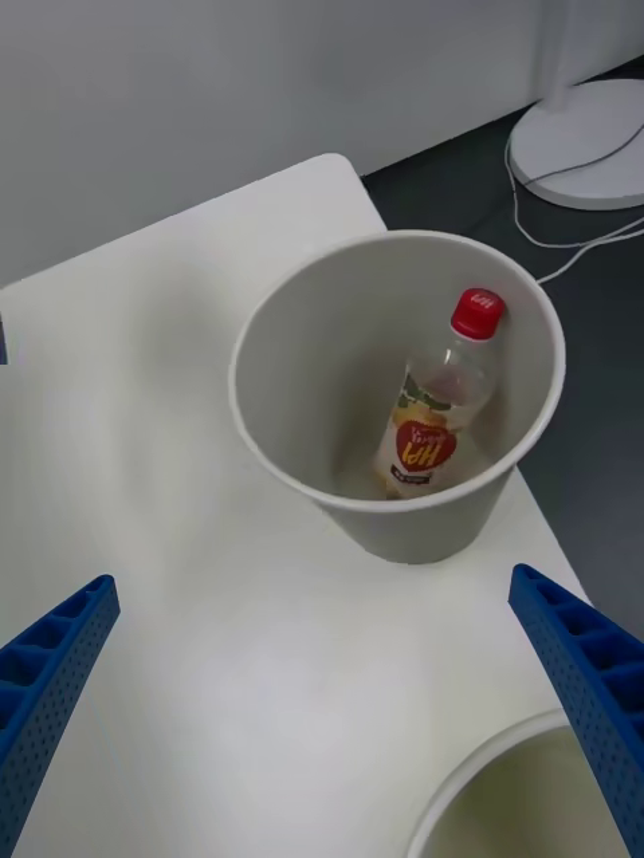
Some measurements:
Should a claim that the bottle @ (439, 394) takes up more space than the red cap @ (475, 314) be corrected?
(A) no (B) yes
(A)

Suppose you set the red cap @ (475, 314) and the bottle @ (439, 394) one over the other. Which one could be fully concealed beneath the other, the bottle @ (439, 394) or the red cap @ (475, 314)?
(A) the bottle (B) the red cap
(B)

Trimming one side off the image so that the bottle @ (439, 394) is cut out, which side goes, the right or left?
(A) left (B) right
(B)

